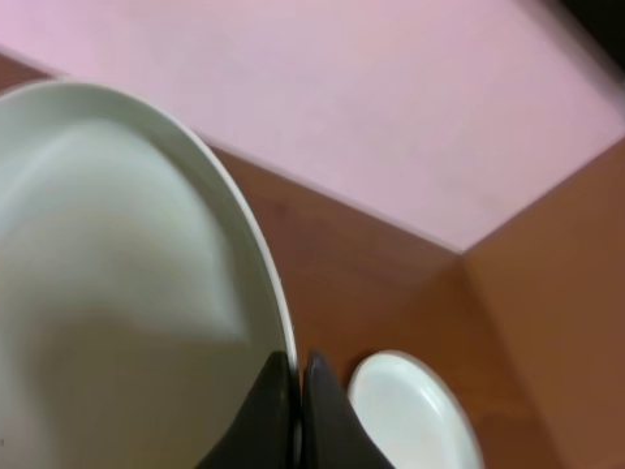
dist the mint plate at (74, 300) to the surface at (107, 364)?
Answer:
Roughly 1.9 cm.
how far is the surface at (607, 100) from the surface at (134, 403) in real life
Answer:
Roughly 78.1 cm.
From where this photo was taken, how far away is the surface at (442, 292)?
Answer:
Roughly 75.5 cm.
Of the mint plate at (74, 300) and the surface at (395, 128), which sits deeper in the scene?
Answer:
The surface at (395, 128).
Along the viewing direction, how far away is the surface at (107, 364)?
Answer:
Roughly 11.0 cm.
For this image, determine the depth of the surface at (134, 403).
Answer:
Roughly 10.8 cm.
checking depth order, the surface at (155, 77) or the surface at (607, 100) nearer the camera?
Answer:
The surface at (155, 77).
